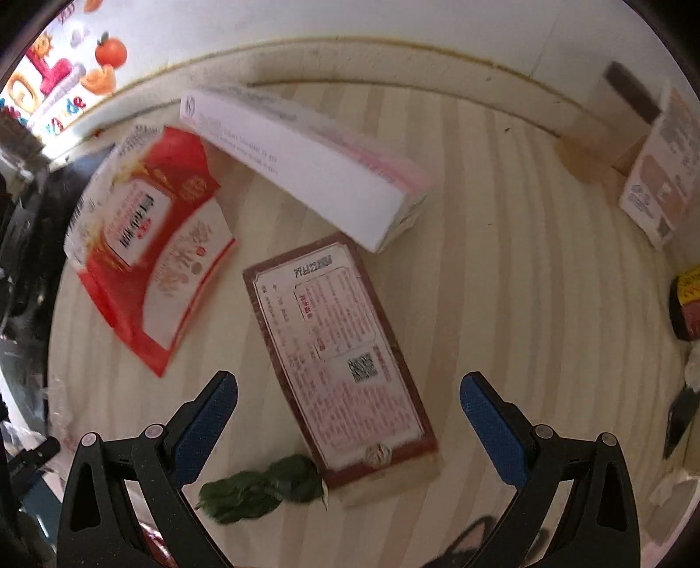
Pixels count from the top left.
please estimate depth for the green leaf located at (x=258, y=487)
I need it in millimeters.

113

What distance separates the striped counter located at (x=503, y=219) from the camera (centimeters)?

16.7

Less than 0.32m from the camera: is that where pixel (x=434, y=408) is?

yes

